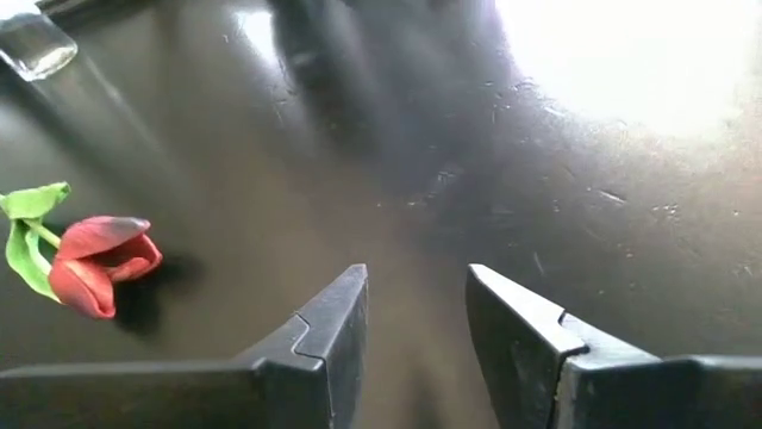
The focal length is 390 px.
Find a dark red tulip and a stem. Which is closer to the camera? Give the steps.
Dark red tulip: at (107, 255), depth: about 18.4 cm
Stem: at (32, 224), depth: about 21.9 cm
Depths: 18.4 < 21.9
Closer: dark red tulip
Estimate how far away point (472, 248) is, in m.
0.17
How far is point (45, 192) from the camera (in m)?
0.21
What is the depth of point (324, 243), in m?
0.19
